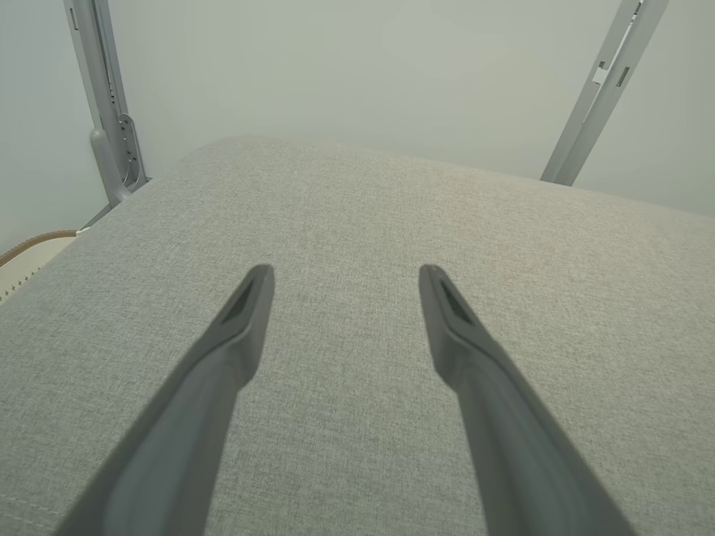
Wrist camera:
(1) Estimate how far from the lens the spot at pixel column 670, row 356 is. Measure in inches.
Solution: Looks like 10.6 inches.
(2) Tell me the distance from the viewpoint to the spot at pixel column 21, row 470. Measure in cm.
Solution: About 16.7 centimetres.
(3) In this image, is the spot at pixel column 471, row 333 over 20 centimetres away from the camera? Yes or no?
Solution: no
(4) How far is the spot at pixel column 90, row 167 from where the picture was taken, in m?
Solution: Around 0.700 metres.
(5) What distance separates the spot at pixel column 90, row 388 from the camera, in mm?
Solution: I'd estimate 197 millimetres.
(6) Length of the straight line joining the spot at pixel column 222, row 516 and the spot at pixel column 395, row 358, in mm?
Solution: Close to 127 millimetres.
